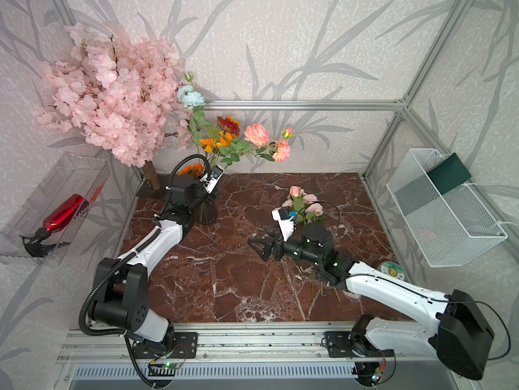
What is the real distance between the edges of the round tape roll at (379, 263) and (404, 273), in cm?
8.3
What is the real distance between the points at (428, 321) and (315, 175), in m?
0.87
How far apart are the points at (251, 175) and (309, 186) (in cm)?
29.7
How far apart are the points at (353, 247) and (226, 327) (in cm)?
58.1
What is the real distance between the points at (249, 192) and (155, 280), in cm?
56.2
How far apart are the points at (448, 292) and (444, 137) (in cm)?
51.4
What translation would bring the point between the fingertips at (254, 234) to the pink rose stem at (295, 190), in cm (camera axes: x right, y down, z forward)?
19.2, -14.0, 31.5
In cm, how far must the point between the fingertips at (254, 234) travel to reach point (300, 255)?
15.5
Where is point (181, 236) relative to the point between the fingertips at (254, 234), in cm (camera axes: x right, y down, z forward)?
-19.8, -1.1, -10.2
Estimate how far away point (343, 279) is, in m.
0.56
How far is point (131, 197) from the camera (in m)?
1.20
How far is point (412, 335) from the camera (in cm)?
51.8
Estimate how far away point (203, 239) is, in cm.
99.9
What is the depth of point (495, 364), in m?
0.65
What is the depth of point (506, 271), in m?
0.62
